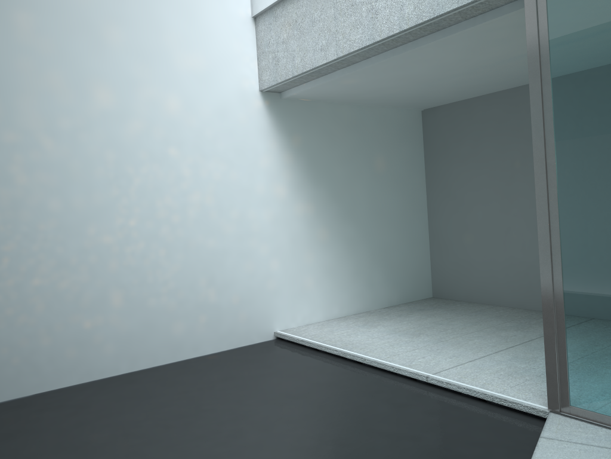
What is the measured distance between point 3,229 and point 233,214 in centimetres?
163

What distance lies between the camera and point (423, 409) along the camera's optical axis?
2786mm

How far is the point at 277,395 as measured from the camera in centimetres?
313

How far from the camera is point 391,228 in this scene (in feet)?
17.5

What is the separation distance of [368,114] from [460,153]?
3.30 feet

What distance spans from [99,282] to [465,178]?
3.50 m

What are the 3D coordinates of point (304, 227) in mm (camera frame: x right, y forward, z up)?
(-13, 4713, -145)

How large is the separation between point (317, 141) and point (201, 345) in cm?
204

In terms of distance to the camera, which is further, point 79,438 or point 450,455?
point 79,438

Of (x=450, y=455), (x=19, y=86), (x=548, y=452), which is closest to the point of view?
(x=548, y=452)

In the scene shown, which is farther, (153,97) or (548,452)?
(153,97)

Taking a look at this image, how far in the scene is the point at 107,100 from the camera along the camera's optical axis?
12.3 feet

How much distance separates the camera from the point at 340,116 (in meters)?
5.00

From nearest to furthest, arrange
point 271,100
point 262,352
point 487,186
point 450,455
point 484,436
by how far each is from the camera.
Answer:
point 450,455 < point 484,436 < point 262,352 < point 271,100 < point 487,186

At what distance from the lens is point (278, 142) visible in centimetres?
458

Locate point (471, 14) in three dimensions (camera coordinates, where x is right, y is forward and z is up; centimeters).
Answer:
(92, 291, 108)

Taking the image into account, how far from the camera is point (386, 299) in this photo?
5.28 meters

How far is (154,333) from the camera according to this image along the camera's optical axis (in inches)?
153

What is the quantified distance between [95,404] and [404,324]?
2488 millimetres

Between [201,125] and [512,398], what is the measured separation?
2.88 m

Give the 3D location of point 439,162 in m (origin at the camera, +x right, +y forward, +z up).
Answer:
(1.39, 5.49, 0.51)

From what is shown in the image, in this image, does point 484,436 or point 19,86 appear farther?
point 19,86

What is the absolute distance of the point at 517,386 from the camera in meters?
2.86
